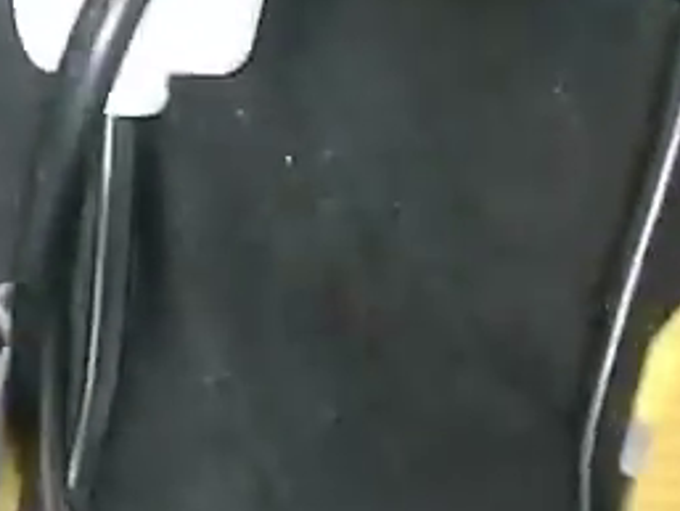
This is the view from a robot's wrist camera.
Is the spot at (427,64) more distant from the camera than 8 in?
No

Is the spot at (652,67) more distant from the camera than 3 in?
Yes

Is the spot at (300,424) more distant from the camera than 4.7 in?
Yes

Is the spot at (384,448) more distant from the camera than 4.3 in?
Yes

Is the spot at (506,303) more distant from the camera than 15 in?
No

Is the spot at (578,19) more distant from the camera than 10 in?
No

